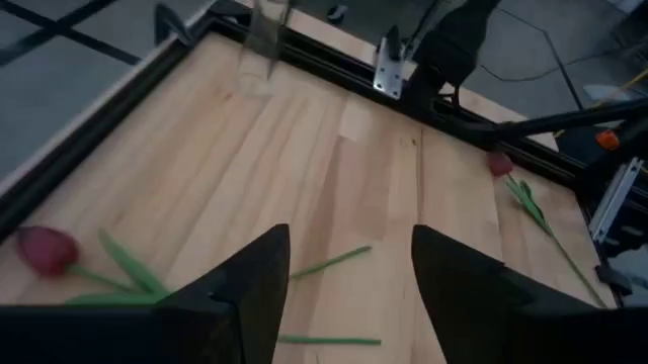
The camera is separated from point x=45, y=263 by 25.8 cm.
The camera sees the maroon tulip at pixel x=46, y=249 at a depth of 25.9 cm.
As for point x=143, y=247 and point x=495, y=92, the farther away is point x=495, y=92.
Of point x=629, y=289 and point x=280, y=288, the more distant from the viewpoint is point x=629, y=289.
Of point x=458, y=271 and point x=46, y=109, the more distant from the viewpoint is point x=46, y=109.
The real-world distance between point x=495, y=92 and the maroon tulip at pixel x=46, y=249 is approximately 295.0 cm.
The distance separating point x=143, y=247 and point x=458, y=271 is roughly 31.2 cm.
